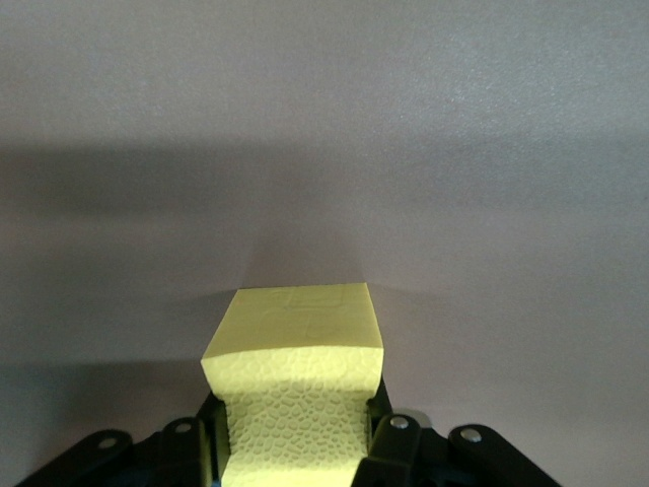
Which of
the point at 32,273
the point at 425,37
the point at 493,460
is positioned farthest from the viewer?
the point at 32,273

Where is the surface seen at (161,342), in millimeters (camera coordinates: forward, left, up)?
(190, 80, -47)

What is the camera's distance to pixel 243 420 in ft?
0.42

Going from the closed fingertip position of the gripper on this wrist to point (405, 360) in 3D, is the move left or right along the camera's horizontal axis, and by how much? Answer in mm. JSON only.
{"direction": "right", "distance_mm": 49}

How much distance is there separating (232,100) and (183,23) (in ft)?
0.11

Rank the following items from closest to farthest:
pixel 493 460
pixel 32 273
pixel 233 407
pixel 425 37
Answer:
pixel 493 460
pixel 233 407
pixel 425 37
pixel 32 273

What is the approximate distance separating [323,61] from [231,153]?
54mm

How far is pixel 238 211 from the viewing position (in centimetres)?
17.4

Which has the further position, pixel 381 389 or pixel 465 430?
pixel 381 389

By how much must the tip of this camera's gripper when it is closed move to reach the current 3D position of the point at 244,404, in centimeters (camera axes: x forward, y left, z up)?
(-3.7, 1.6, 0.8)

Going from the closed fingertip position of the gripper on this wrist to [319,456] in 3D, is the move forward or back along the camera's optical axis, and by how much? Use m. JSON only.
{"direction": "back", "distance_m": 0.033}

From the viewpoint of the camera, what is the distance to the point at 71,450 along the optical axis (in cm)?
10.2

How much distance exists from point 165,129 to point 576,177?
17.8 centimetres

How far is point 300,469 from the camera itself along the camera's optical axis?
13.1 centimetres

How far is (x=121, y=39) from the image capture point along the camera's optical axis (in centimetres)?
15.5

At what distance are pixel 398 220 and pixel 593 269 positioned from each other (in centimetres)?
9.5

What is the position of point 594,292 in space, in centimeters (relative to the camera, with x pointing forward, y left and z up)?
(18.4, -12.7, -2.3)

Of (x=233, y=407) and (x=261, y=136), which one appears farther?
(x=261, y=136)

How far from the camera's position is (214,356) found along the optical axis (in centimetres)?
12.4

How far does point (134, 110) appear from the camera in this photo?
0.534ft

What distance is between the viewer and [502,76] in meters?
0.16

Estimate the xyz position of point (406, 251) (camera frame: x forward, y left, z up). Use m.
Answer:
(0.179, -0.036, -0.003)

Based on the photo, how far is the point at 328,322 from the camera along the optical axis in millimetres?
141

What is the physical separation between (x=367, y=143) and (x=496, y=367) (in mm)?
127

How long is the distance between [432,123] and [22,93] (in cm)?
17.0

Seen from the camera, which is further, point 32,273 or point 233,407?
point 32,273

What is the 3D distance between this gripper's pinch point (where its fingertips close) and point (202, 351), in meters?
0.06
